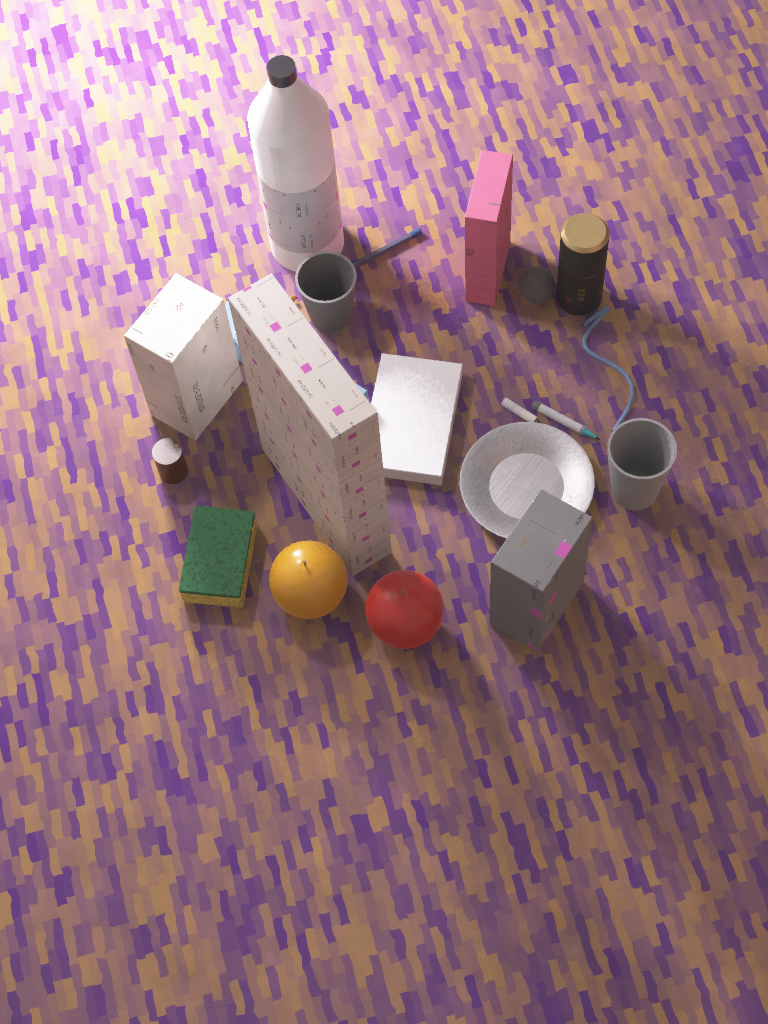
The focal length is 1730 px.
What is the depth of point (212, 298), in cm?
182.5
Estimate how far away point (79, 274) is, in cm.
205.1
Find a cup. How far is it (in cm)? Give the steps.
Position in the image: (641, 458)
Edges: (642, 418), (642, 508)
Span in pixels = 508 - 418 = 90 px
Physical span ~ 10.2 cm
Depth = focal length * physical span / span in pixels = 1730 * 10.2 / 90 = 196.1 cm
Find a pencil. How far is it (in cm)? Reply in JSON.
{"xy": [388, 247], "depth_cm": 203.7}
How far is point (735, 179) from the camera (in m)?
2.067
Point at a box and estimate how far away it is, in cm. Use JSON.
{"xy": [416, 415], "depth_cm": 192.0}
